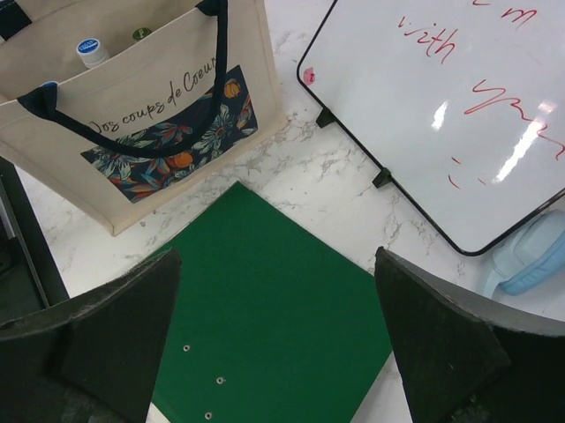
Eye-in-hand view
**If you kept only the pixel columns with index below width / 2, would the dark strap handle @ column 40, row 101 still be visible?
A. no
B. yes**
B

**Suppose the dark strap handle @ column 40, row 101 gets flicked horizontally so it crosses the whole picture before leaving. Does it go right or left?
A. right
B. left**
A

**Say the blue label @ column 89, row 44 is blown leftward. Does it drift toward the middle or the edge of the image?
A. the edge
B. the middle**
A

